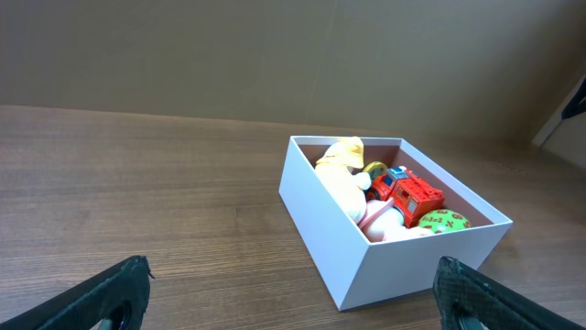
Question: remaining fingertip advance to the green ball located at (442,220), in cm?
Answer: 20.3 centimeters

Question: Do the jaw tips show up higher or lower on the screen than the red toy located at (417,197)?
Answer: lower

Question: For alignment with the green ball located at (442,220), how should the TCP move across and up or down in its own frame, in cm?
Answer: right: 16.8 centimeters, then down: 13.0 centimeters

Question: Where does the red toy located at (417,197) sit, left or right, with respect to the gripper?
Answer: right

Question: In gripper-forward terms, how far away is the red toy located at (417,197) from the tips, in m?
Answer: 0.240 meters

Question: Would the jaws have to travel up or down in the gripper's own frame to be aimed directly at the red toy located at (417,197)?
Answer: down

